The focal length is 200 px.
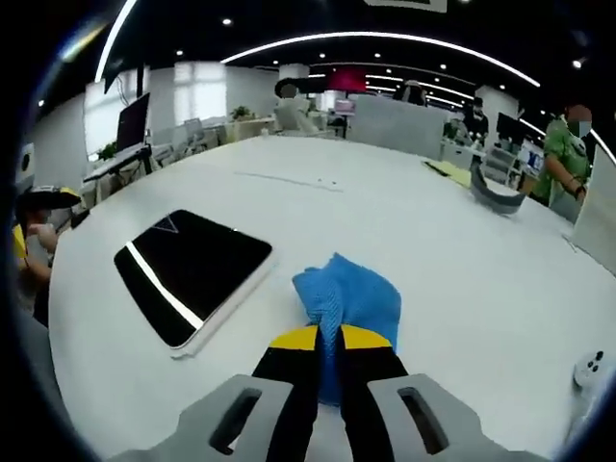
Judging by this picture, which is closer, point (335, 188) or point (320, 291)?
point (320, 291)

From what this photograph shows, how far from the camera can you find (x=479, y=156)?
5.998 feet

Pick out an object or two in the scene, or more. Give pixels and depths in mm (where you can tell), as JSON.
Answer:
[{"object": "mirror", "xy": [188, 269]}, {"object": "blue cleaning cloth", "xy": [348, 299], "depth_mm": 125}]

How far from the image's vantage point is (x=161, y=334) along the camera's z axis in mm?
119

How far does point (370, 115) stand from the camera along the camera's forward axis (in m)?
0.835

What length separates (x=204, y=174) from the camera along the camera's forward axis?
1.570 feet

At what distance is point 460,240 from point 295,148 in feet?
2.122

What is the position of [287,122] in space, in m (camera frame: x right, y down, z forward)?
(-0.331, -1.127, 1.763)

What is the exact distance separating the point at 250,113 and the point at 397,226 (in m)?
4.264

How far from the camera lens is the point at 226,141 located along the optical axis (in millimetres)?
3307

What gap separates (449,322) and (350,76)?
2.981 metres

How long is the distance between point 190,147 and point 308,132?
270.2 cm

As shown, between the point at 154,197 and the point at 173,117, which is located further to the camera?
the point at 173,117

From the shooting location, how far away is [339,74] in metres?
2.146

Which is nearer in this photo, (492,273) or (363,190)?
(492,273)

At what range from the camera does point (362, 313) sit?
4.77 inches

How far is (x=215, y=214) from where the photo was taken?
0.968ft

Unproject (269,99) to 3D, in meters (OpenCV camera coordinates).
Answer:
(-1.508, -4.066, 4.885)
